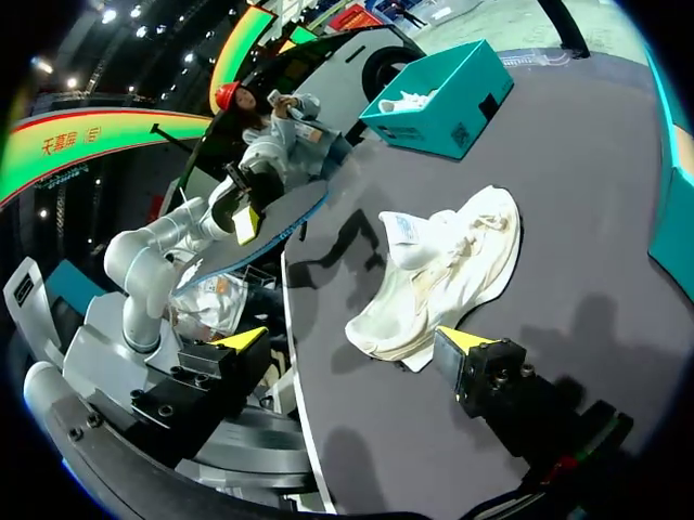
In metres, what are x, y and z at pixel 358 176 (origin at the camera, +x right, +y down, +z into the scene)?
(0.023, -0.260, 0.788)

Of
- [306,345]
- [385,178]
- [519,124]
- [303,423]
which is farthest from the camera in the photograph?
[385,178]

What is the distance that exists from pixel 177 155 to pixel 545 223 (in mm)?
6550

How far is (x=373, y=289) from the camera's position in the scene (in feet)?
1.480

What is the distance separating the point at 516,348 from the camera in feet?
0.200

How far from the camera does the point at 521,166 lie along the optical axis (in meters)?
0.288

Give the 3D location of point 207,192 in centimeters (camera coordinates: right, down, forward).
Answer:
(-172.0, -68.3, 230.2)

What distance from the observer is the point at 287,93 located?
2069 mm

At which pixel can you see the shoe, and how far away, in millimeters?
(445, 271), 233 millimeters

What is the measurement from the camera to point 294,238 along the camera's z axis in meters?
1.021

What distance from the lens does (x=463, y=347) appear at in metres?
0.081

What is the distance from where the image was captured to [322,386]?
0.422 metres

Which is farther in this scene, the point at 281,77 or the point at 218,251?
the point at 281,77

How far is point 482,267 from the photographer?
0.779 ft

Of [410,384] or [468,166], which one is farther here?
[468,166]

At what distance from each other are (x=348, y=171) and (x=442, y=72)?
53.2 cm

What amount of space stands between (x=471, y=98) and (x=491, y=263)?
1.159 ft

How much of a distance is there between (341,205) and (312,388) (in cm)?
57.5
